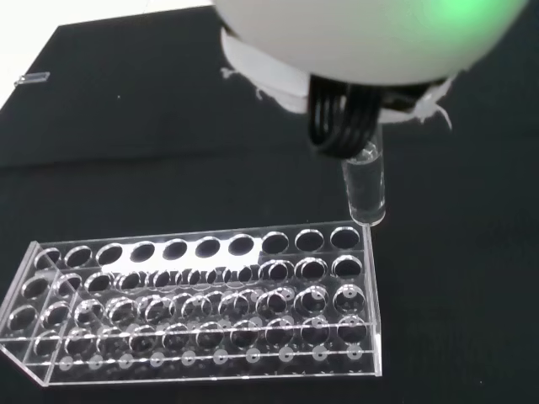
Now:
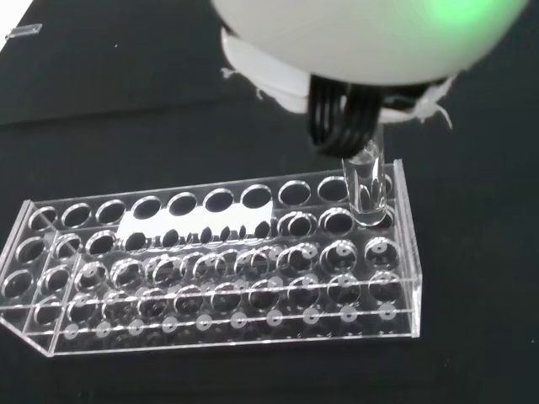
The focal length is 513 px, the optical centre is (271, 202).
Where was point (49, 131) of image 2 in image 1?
[52, 175]
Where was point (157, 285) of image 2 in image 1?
[147, 323]
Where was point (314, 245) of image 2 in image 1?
[291, 289]
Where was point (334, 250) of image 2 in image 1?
[310, 294]
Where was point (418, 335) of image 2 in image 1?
[380, 374]
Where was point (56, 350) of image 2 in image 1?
[51, 380]
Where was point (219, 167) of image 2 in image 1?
[209, 214]
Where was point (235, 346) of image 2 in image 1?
[216, 381]
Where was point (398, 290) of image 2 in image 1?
[364, 333]
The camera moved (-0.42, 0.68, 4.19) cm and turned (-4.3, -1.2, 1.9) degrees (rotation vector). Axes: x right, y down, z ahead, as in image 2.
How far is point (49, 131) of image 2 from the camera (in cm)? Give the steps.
Match in image 1: (52, 175)
Lens distortion: small
With the camera's turn undone = (52, 175) rotated by (4.3, 1.2, -1.9) degrees = (62, 144)
Parallax in x = 62 - 49 = 13 px
Pixels from centre = 62 - 271 = -209 px
Depth = (focal length * move right - pixels from centre * move ahead) / parallax = (513 * (-0.42) - (-209) * 4.19) / 13 = (-215.46 - (-875.71)) / 13 = 660.25 / 13 = 50.8 cm
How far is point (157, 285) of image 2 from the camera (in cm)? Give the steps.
Match in image 1: (147, 323)
Lens distortion: small
With the camera's turn undone = (147, 323) rotated by (4.3, 1.2, -1.9) degrees = (163, 286)
Parallax in x = 163 - 157 = 6 px, too small to triangulate
Depth by eye ≈ 31.7 cm
